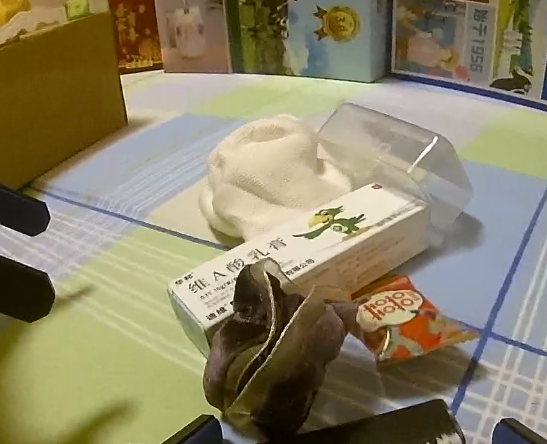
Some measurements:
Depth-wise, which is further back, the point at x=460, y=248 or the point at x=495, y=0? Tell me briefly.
The more distant is the point at x=495, y=0.
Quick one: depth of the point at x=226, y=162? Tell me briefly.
The point at x=226, y=162 sits about 25.9 cm away.
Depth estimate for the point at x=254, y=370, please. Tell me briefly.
It's roughly 13.1 cm from the lens.
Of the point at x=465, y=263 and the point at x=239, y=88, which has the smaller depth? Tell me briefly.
Going with the point at x=465, y=263.
